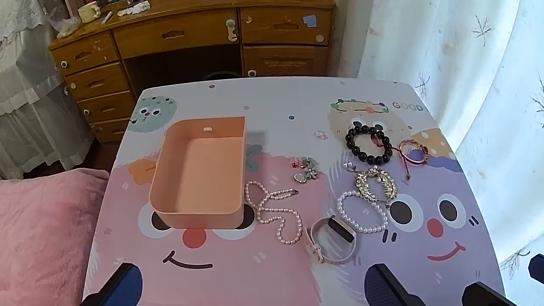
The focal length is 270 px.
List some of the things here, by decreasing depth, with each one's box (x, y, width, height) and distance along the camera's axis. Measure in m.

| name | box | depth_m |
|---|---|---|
| black bead bracelet | [345, 121, 48, 44] | 0.439 |
| silver charm jewelry | [290, 157, 28, 27] | 0.410 |
| pink plastic tray | [149, 116, 97, 113] | 0.403 |
| pearl necklace | [245, 181, 58, 64] | 0.386 |
| silver charm jewelry | [337, 162, 60, 71] | 0.373 |

